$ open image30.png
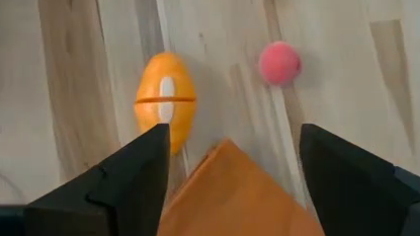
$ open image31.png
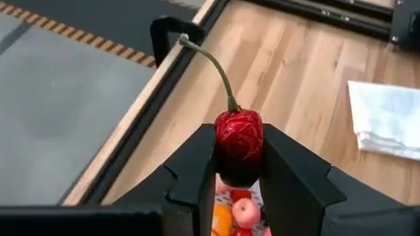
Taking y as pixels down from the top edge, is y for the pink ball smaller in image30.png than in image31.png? yes
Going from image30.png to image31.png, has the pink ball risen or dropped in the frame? dropped
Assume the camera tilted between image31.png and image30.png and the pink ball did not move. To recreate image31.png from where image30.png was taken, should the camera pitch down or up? up
